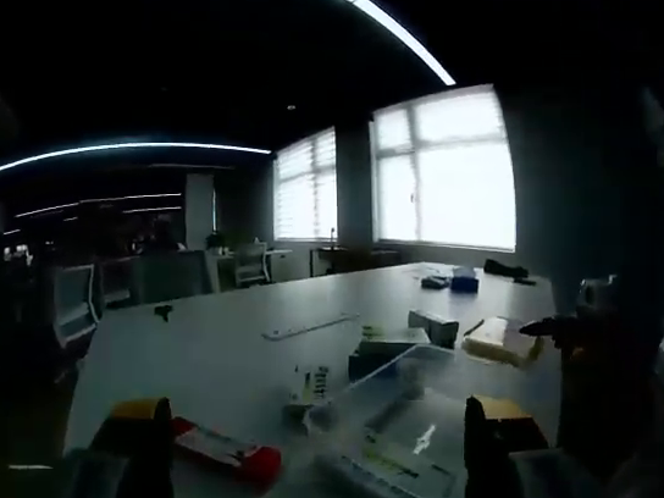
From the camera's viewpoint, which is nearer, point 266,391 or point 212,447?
point 212,447

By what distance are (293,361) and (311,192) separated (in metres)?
4.098

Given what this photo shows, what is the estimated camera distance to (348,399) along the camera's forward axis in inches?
9.70

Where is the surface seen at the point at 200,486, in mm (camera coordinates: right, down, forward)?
(-131, 228, 147)

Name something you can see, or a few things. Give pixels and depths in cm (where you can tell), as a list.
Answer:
- clear storage tray [407, 442]
- red-ended box [230, 451]: 18.9 cm

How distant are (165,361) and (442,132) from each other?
119.33 inches

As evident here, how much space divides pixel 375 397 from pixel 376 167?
331.2cm

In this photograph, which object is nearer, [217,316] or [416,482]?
[416,482]

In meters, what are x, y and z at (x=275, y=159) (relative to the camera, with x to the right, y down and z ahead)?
(-1.176, -1.923, 5.179)

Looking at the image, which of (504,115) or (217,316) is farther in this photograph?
(504,115)

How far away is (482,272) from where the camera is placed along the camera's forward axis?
1.575 metres

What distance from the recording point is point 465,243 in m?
2.403

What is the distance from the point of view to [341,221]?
3.744 m

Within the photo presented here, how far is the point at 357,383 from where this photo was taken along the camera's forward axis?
256 mm

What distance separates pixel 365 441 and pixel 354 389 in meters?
0.061

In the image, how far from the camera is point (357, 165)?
11.358 feet

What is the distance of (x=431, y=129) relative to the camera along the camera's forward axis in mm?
2599

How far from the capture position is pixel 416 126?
274.4 centimetres
